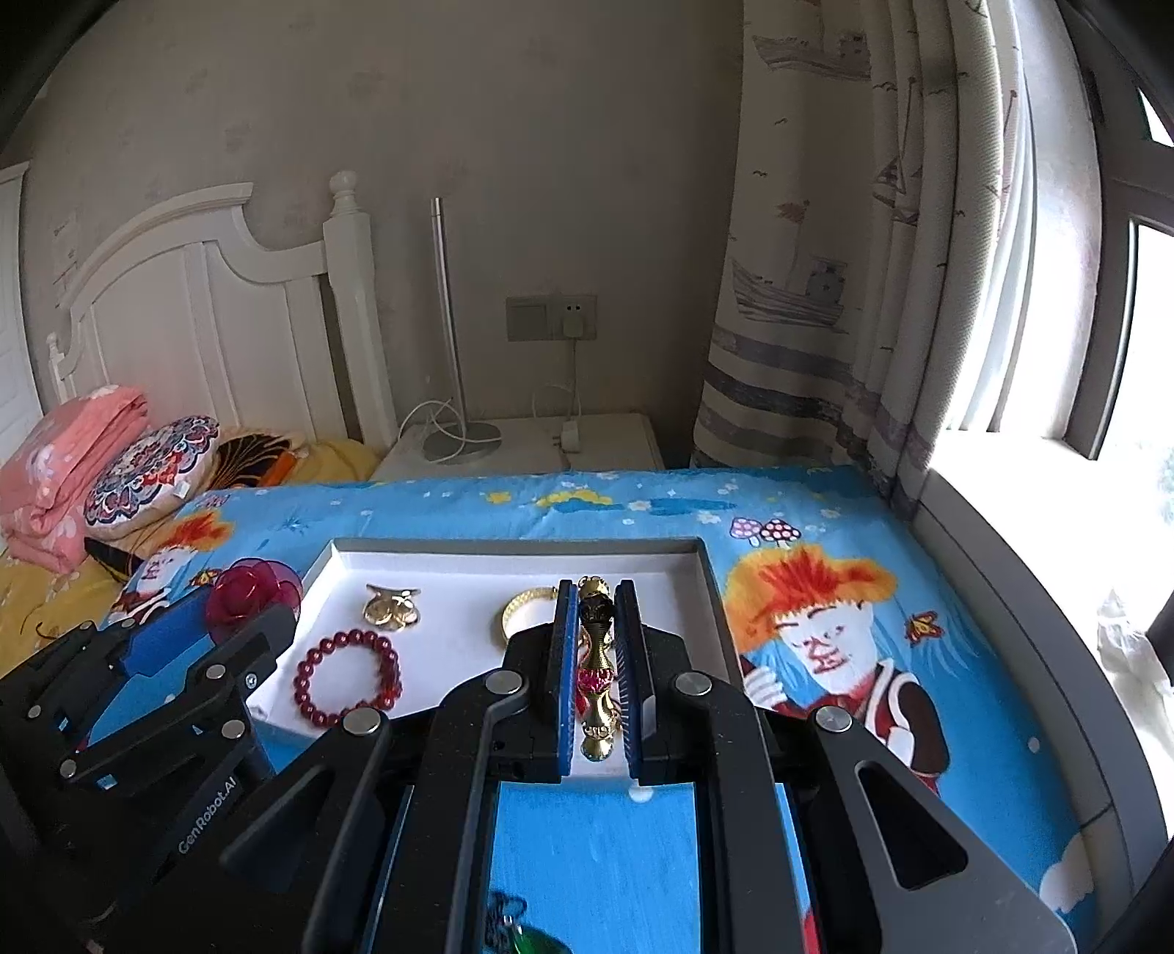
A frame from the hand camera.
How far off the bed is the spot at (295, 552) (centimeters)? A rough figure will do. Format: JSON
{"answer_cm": 0}
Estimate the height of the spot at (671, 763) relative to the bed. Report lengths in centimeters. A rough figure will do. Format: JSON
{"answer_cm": 17}
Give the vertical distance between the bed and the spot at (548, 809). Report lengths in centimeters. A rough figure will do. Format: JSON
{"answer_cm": 0}
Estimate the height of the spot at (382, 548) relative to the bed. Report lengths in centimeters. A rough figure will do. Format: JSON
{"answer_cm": 2}
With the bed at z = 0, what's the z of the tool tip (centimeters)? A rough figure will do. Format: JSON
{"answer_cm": 13}
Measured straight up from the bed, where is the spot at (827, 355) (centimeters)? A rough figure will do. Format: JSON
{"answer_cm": 9}
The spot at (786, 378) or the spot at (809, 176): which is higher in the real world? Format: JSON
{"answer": "spot at (809, 176)"}
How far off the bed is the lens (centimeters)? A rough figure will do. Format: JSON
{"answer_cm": 24}
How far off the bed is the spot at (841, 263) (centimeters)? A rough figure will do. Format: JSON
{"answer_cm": 21}
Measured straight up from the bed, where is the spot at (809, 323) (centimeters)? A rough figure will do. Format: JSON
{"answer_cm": 13}
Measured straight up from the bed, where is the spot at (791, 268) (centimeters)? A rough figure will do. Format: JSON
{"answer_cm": 19}
